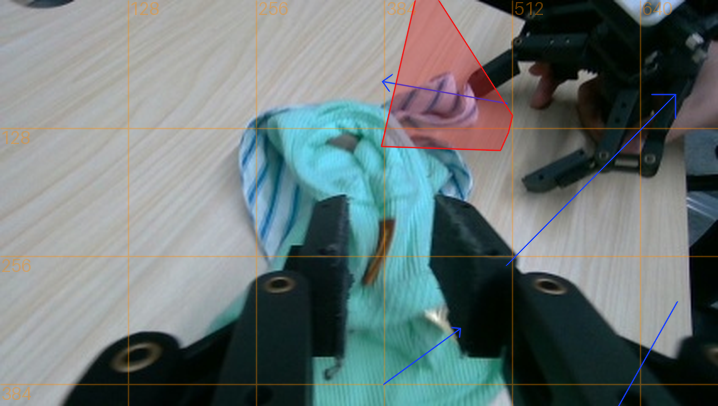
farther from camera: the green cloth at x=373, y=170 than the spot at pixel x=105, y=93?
No
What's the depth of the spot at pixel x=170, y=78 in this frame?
10.3 inches
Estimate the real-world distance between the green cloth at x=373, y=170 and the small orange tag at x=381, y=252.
1.7 inches
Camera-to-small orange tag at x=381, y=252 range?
6.2 inches
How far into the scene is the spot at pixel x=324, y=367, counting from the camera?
7.0 inches
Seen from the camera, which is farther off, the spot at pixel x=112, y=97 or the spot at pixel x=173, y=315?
The spot at pixel x=112, y=97
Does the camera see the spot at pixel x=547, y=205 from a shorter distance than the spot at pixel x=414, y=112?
No
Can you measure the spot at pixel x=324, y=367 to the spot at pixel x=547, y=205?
7.3 inches
